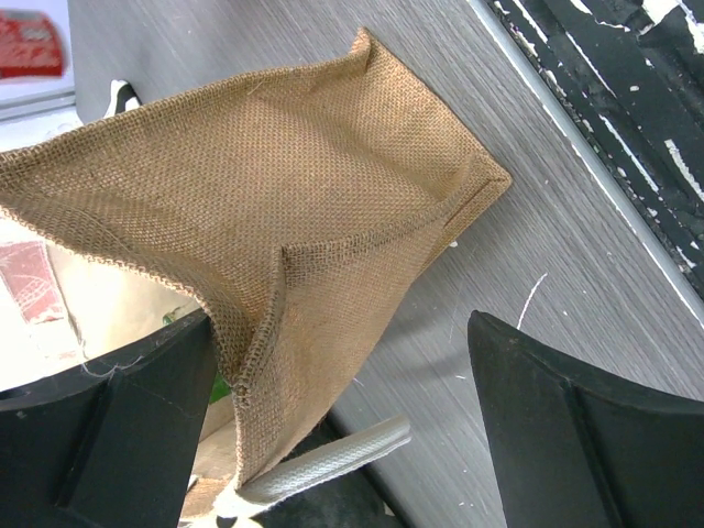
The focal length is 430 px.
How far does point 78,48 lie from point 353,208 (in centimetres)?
69.2

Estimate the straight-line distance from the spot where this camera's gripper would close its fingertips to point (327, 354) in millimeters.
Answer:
59

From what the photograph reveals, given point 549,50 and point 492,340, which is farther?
point 549,50

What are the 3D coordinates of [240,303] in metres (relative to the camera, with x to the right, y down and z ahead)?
(-0.042, 0.014, 0.163)

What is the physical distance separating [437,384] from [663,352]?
8.16 inches

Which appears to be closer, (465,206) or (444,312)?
(465,206)

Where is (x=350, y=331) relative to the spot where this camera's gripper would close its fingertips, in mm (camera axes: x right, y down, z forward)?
(1, 15, 63)

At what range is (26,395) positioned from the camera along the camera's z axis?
7.1 cm

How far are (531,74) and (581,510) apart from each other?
0.746 feet

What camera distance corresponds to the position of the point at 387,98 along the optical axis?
0.291m

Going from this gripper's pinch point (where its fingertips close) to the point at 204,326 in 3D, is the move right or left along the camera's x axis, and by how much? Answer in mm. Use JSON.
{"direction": "left", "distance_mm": 42}

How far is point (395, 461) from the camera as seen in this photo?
55.7 centimetres

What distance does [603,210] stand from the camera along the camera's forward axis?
24.5cm

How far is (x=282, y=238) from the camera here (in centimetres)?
19.7

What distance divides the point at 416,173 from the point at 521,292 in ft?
0.377

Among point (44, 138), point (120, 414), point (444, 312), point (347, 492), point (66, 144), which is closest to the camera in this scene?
point (120, 414)

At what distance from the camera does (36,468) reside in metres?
0.061

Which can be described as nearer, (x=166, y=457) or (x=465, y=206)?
(x=166, y=457)

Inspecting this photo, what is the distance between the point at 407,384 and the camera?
1.507 ft

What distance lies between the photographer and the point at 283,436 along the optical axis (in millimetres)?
169

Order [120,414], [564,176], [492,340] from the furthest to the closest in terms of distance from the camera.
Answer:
[564,176]
[492,340]
[120,414]

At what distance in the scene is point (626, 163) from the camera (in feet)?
0.741

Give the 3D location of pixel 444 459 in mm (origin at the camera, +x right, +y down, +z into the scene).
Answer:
(103, 214, 475)

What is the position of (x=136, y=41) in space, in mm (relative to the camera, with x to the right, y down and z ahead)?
(-267, -279, 528)

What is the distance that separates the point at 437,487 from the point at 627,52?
0.484m

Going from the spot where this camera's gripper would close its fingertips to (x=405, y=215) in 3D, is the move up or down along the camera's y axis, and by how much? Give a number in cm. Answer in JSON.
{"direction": "up", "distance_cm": 4.4}

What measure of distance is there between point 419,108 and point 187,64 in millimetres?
321
